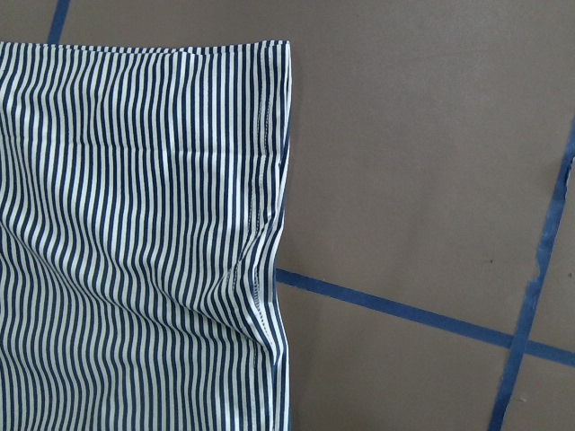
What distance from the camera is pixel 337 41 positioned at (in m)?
0.31

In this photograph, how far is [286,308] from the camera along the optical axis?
1.001ft

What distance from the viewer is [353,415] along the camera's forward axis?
299 millimetres

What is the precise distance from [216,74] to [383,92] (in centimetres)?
12.2

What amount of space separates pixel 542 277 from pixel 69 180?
0.35 m

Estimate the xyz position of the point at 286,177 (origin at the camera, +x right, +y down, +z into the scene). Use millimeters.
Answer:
(-2, -27, 306)

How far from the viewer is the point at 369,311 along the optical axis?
301 mm

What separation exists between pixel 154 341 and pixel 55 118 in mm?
182

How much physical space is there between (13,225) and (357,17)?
29.9 centimetres

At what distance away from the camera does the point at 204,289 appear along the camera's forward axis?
0.29 metres

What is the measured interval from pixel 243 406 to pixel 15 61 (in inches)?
12.06

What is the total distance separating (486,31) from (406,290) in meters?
0.20

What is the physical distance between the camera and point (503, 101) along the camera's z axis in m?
0.30

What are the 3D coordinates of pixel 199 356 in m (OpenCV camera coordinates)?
(-0.064, 0.101, 0.295)

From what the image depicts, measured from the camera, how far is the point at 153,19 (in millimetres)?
316

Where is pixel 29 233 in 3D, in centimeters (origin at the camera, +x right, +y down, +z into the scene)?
(-19.2, 1.5, 30.7)

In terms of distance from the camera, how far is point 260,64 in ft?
0.99

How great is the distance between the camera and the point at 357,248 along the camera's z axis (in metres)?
0.30
